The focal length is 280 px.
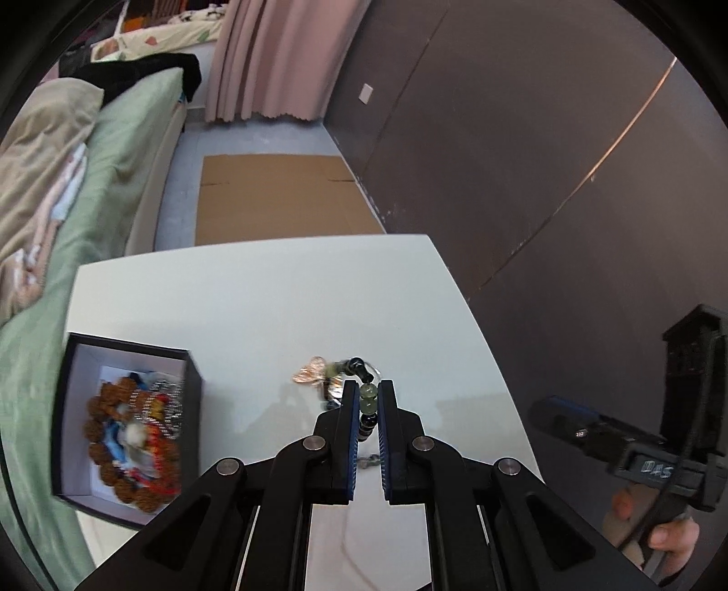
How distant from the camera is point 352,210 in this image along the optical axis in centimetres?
105.4

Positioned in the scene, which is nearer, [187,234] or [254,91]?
[187,234]

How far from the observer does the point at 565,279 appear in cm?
48.6

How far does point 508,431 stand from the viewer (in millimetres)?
254

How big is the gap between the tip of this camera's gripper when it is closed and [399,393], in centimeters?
12.0

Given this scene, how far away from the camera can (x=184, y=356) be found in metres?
0.143

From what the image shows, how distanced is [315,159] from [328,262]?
1144mm

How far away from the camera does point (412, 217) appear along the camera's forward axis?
35.62 inches

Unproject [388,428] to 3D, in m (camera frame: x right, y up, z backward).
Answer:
(0.007, -0.036, -0.086)

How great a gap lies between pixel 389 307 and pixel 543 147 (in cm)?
55.1

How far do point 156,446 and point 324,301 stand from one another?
19.3 centimetres

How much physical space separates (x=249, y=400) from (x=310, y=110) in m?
1.625

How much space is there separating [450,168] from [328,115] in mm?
1082

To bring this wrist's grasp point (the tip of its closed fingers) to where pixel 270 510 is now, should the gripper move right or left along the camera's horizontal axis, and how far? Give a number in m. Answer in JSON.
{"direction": "left", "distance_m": 0.022}

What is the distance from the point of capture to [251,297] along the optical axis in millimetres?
240

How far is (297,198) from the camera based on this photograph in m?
0.992

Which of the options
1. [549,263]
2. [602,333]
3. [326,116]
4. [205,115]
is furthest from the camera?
[326,116]

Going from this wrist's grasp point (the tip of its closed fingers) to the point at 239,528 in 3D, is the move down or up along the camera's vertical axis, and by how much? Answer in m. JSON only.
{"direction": "down", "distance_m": 0.018}

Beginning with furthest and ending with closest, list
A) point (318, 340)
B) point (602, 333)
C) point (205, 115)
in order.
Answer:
point (205, 115)
point (602, 333)
point (318, 340)

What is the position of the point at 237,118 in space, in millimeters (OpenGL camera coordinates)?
(-718, 1101, -1151)

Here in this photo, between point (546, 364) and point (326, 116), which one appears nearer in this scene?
point (546, 364)

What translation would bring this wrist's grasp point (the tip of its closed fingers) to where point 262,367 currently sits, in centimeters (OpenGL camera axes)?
(-8.4, -0.7, -8.3)

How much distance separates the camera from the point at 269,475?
0.063 metres

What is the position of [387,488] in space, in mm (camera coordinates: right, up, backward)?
(6, -48, -67)

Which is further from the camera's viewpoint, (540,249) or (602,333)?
(540,249)

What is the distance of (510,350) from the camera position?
0.643 metres

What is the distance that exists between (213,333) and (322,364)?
0.322 ft
